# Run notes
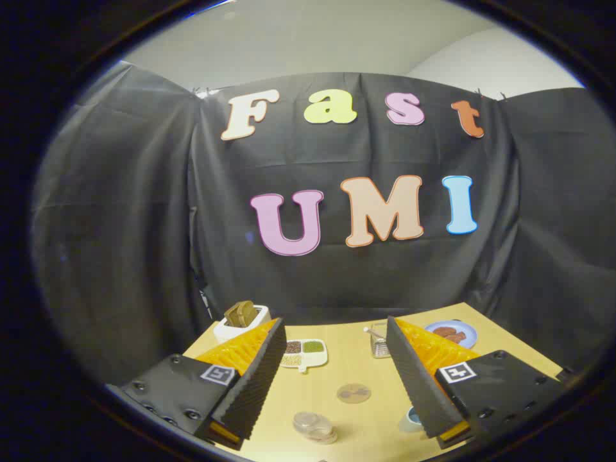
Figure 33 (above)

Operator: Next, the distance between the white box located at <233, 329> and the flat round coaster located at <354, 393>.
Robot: 14.5 in
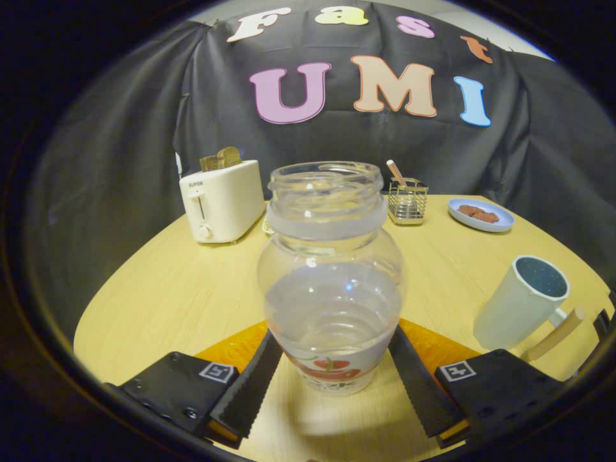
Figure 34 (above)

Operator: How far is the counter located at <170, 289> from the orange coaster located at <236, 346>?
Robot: 10.0 in
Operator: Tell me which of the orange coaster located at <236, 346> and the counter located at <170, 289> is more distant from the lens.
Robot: the counter
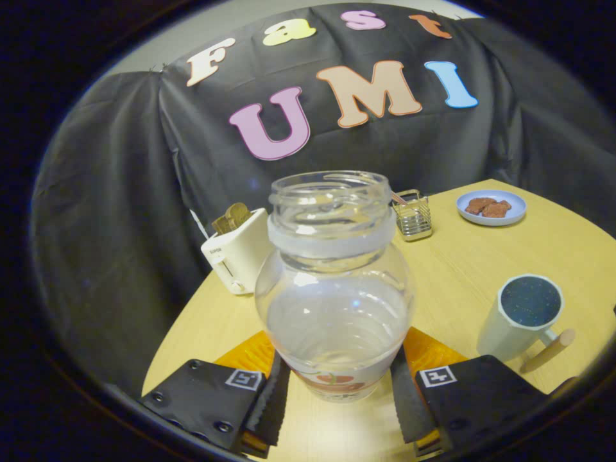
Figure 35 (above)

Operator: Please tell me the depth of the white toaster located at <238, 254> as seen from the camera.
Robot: 16.2 in
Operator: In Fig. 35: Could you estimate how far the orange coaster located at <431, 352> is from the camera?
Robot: 3.0 in
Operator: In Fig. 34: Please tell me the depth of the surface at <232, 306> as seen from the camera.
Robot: 9.5 in
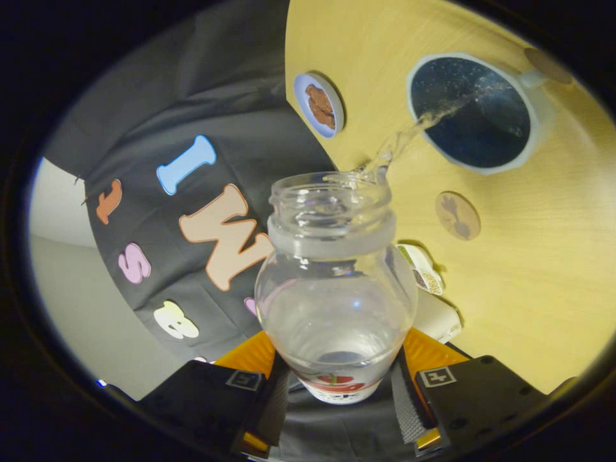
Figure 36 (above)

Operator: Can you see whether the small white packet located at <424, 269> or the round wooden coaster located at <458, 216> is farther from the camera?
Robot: the small white packet
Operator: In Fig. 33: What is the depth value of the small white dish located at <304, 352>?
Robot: 21.5 in
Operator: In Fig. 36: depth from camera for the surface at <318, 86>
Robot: 13.4 in
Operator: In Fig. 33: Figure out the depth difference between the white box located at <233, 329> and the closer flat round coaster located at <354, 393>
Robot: 5.6 in
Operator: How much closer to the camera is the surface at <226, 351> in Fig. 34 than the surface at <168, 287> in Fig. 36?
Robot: 26.5 in
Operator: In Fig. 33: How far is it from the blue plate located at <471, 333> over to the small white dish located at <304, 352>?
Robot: 21.8 in
